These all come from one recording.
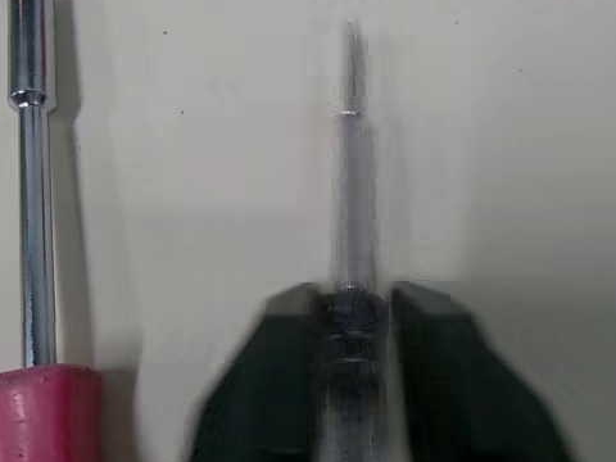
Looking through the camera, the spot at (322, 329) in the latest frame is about 9.5 cm away.
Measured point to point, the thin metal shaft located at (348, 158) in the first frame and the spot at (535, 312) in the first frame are 5.0 cm apart.
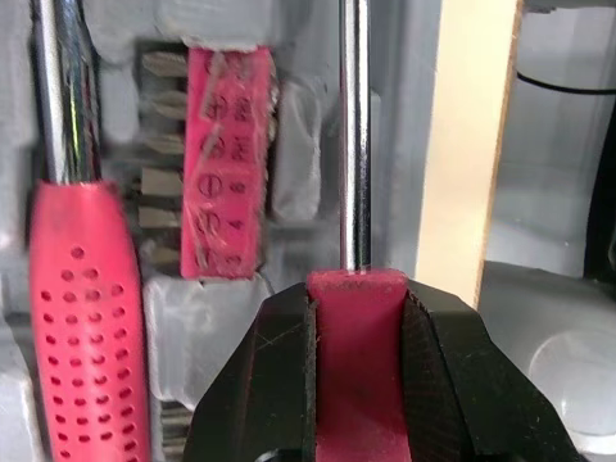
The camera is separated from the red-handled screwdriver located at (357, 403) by 8.6 cm.
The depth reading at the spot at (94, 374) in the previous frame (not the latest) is 9.3 cm.
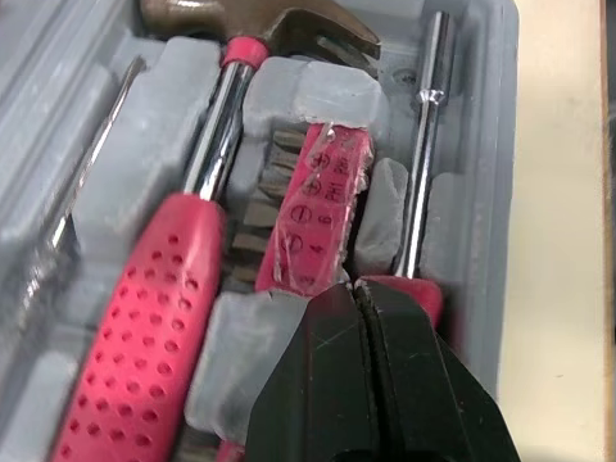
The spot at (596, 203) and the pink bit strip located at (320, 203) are 8.0 cm apart.
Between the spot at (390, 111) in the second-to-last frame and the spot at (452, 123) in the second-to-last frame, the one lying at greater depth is the spot at (452, 123) in the second-to-last frame.
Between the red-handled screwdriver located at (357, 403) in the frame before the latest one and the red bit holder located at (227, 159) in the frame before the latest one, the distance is 5.4 cm.
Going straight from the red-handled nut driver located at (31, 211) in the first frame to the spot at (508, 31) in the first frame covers 11.2 cm.
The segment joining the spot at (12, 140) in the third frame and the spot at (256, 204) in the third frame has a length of 5.7 cm.
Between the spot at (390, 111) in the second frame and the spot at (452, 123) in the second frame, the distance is 3.1 cm.
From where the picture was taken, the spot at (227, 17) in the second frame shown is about 9.9 cm away.
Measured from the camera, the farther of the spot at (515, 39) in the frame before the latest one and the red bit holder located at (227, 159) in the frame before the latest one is the spot at (515, 39) in the frame before the latest one.
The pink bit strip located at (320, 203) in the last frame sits 11.2 cm from the camera.
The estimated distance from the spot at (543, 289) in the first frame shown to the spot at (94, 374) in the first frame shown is 9.0 cm.
